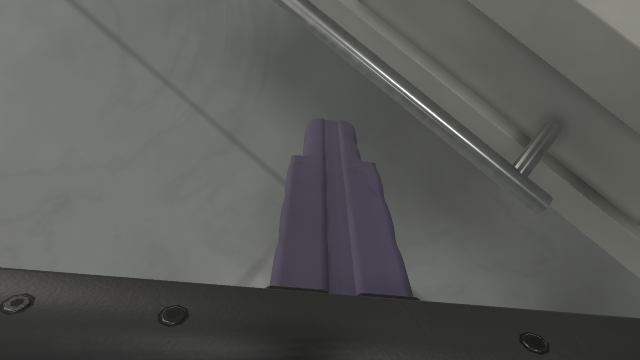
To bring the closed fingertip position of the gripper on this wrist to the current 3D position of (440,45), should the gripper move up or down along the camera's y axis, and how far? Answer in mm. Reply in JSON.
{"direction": "up", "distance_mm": 61}

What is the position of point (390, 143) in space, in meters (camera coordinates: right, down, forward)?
(0.145, -0.075, 0.922)

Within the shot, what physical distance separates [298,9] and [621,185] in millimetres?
200

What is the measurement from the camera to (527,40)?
0.202 meters

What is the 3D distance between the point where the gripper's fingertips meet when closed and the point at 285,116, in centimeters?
72.3

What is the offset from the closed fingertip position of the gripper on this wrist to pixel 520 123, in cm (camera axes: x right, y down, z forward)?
(11.5, -1.7, 5.8)

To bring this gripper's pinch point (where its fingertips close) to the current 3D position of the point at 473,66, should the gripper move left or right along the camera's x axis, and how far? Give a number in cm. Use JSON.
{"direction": "right", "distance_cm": 8.3}

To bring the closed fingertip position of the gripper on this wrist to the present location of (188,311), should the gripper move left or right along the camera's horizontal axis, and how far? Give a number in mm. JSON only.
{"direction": "left", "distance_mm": 25}

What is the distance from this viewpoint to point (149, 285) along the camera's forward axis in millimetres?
77

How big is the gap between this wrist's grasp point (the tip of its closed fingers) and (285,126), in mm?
716

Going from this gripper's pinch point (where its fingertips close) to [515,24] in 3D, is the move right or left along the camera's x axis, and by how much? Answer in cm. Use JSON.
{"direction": "right", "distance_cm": 8.3}

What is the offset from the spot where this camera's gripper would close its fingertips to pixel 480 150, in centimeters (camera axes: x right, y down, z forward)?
(7.6, 0.2, 1.6)

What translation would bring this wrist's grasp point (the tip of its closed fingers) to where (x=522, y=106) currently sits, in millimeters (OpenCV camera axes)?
(110, -25, 45)

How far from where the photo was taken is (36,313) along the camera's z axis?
0.225ft

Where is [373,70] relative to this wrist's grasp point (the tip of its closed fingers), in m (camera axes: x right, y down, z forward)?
(0.024, -0.039, 0.022)

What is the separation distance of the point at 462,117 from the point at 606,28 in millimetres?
121

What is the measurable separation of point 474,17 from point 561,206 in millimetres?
143

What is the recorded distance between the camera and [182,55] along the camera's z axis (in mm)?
929

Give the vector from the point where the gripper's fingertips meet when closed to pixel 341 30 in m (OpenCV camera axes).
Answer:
(0.007, -0.061, 0.025)

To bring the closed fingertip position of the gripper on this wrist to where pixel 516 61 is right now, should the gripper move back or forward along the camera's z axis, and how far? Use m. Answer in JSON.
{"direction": "forward", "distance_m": 0.021}
